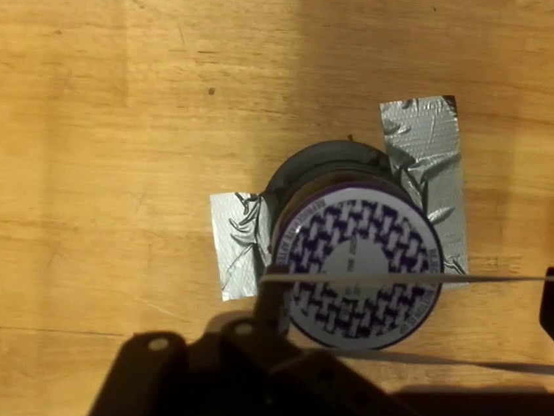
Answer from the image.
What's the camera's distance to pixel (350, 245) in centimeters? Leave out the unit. 17.7
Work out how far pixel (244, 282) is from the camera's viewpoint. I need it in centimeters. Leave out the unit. 31.9
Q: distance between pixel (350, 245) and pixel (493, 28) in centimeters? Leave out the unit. 20.0
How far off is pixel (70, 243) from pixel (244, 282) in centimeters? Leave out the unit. 11.5
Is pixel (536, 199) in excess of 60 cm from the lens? No
